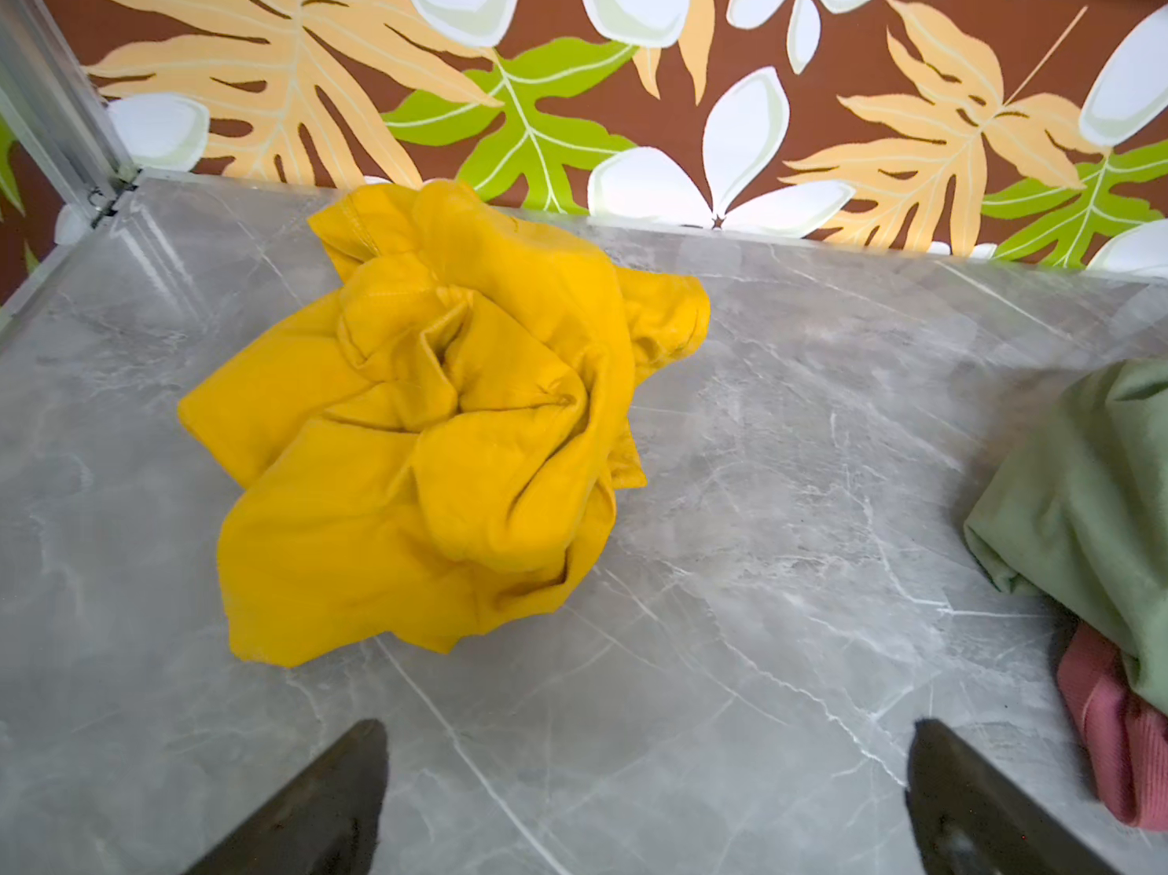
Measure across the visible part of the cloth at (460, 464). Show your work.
Real size: about 17.5 cm
Edge pixels: (222, 368), (613, 527)
Size in the image = sqrt((613 - 222)^2 + (527 - 368)^2) = 422 px
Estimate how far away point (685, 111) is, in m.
0.403
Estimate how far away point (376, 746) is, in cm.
9.1
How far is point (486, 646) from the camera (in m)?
0.236
